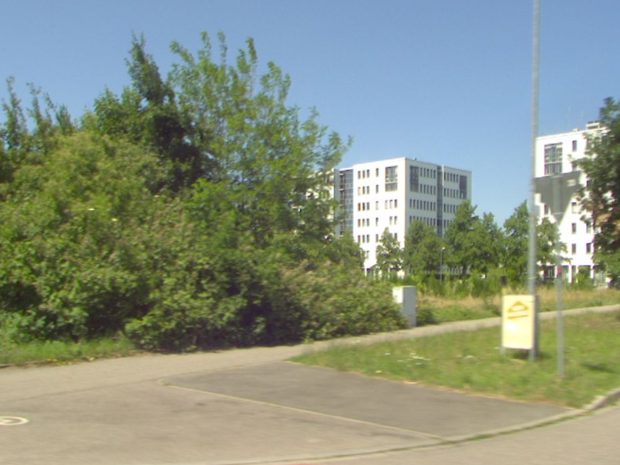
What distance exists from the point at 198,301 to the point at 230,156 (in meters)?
7.16

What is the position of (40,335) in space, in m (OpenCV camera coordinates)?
(-5.75, 2.10, 14.51)

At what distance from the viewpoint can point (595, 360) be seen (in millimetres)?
12550

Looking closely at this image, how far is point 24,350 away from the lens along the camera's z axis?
12297 millimetres

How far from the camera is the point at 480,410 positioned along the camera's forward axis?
28.9 ft

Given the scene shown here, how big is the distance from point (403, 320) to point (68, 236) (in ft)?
32.7

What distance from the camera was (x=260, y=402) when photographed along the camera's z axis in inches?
352

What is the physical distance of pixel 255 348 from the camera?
1492 cm

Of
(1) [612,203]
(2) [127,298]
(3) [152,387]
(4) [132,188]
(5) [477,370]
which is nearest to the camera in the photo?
(3) [152,387]

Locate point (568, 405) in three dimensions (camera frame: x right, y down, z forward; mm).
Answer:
(3350, 2167, 9088)

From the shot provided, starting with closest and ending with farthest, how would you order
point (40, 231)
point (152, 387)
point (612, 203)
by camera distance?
1. point (152, 387)
2. point (40, 231)
3. point (612, 203)

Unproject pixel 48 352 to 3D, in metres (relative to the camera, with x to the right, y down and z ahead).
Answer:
(-4.65, 2.04, 12.09)

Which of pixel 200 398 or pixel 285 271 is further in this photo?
pixel 285 271

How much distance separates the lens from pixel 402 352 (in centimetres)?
1346

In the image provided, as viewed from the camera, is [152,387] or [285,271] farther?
[285,271]

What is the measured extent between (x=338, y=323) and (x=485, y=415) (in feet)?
28.7

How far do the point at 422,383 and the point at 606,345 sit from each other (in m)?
6.82

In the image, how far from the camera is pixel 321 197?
2049 centimetres

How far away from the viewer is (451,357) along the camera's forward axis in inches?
503

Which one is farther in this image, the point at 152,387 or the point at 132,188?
the point at 132,188

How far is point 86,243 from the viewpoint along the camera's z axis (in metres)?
14.1

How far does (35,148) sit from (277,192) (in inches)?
265

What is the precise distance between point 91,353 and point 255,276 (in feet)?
12.9
